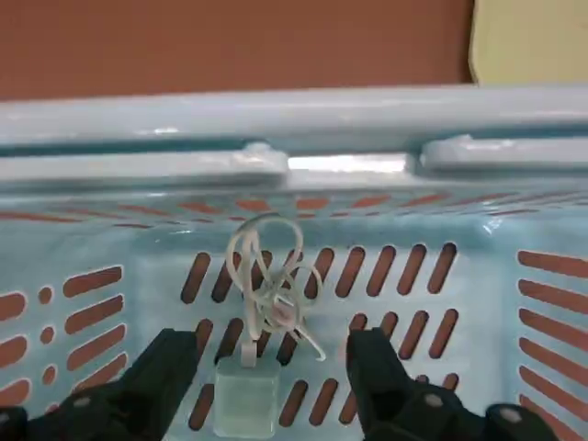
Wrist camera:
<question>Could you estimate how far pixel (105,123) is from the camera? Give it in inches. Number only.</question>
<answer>2.8</answer>
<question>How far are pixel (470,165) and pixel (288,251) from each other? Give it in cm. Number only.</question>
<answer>18.0</answer>
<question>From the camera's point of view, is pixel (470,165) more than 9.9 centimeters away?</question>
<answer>no</answer>
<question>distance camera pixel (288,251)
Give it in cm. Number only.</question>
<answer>25.1</answer>
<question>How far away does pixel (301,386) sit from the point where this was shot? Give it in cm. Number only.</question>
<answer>25.5</answer>
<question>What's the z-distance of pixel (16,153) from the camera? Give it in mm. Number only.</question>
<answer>75</answer>
